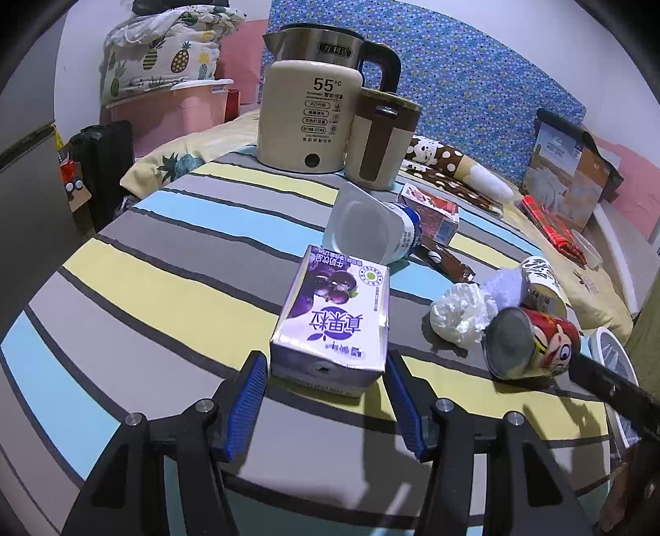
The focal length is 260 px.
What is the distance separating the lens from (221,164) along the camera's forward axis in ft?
1.036

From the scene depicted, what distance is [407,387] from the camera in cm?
8.4

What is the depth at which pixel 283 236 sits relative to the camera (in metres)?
0.212

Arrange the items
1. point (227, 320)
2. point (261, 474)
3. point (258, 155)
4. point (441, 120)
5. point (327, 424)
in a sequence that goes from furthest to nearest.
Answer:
point (441, 120) > point (258, 155) > point (227, 320) > point (327, 424) > point (261, 474)

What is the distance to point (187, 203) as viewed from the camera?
8.89 inches

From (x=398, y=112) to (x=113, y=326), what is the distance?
33.8cm

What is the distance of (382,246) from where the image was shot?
166mm

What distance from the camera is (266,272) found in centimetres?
17.6

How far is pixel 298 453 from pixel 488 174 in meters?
0.797

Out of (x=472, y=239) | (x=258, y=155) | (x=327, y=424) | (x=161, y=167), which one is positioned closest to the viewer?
(x=327, y=424)

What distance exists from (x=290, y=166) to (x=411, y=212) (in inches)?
7.72

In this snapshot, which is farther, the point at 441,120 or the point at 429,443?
the point at 441,120

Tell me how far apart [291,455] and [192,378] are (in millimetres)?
63

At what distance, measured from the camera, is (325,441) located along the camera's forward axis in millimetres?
100

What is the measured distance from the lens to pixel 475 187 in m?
0.643

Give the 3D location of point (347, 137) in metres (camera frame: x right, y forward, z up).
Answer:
(0.025, 0.321, 0.181)

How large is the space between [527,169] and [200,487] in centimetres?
171.0

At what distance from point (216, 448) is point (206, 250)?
0.505ft

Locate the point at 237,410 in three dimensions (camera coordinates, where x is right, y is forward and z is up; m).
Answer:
(-0.031, 0.072, -0.048)

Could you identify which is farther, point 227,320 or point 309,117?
point 309,117

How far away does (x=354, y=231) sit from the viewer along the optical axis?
7.19 inches

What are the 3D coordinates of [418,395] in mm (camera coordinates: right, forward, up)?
(32, 80, -45)

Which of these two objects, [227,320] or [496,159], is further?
[496,159]
